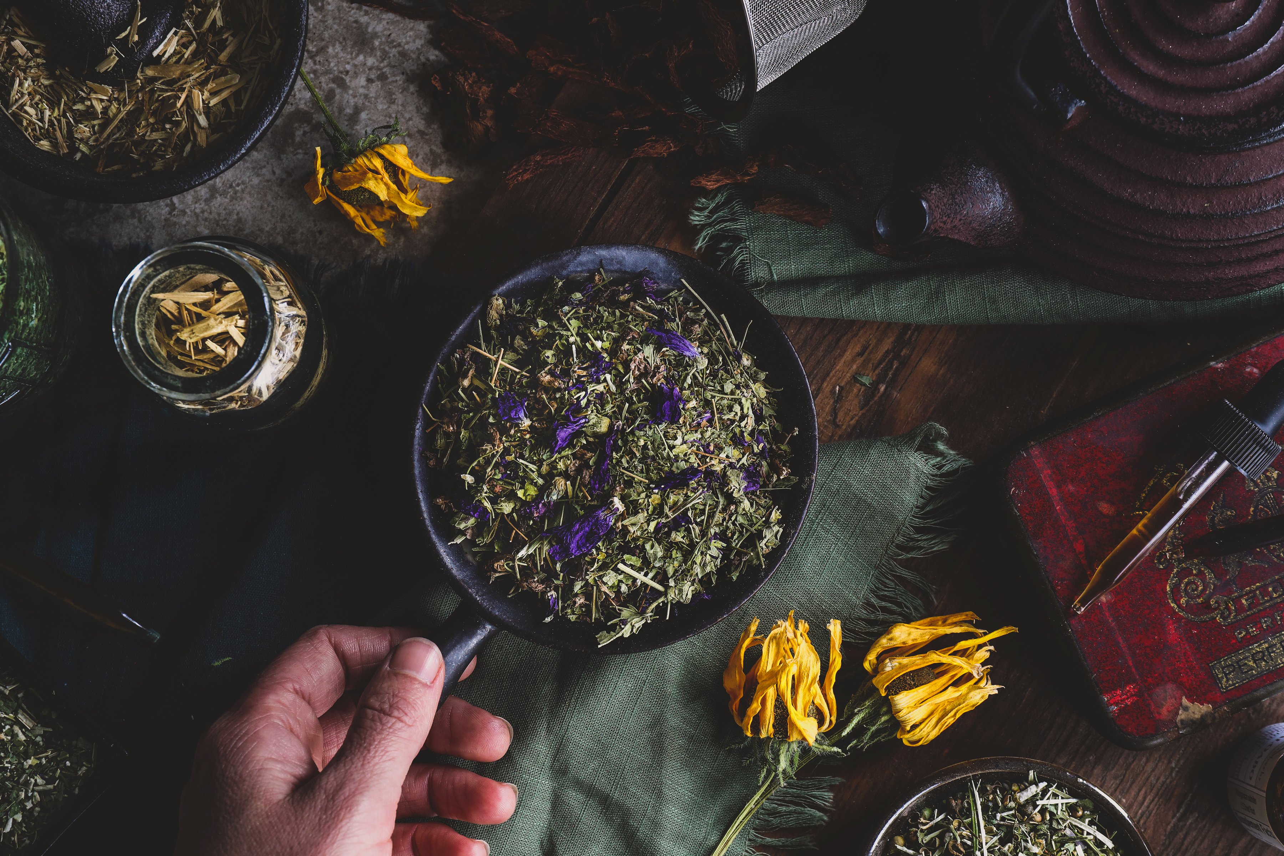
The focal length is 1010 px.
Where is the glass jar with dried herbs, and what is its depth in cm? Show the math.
Pixel: (221, 332)
Edge pixels: (121, 286), (319, 379)
Apparent size = √((319 - 121)² + (379 - 286)²) = 219 px
True size ≈ 8.9 cm
Depth = focal length × true size / apparent size = 1010 × 8.9 / 219 = 41.0 cm
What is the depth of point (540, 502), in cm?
38.3
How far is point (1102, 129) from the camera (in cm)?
35.3
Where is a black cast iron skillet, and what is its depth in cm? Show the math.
Pixel: (530, 610)
Edge pixels: (442, 694), (746, 294)
Apparent size = √((746 - 442)² + (694 - 294)²) = 502 px
True size ≈ 19.9 cm
Depth = focal length × true size / apparent size = 1010 × 19.9 / 502 = 40.0 cm
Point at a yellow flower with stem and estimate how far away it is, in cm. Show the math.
Pixel: (367, 176)
Edge pixels: (299, 70), (416, 227)
Apparent size = √((416 - 299)² + (227 - 70)²) = 196 px
True size ≈ 8.5 cm
Depth = focal length × true size / apparent size = 1010 × 8.5 / 196 = 43.8 cm
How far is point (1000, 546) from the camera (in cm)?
44.7
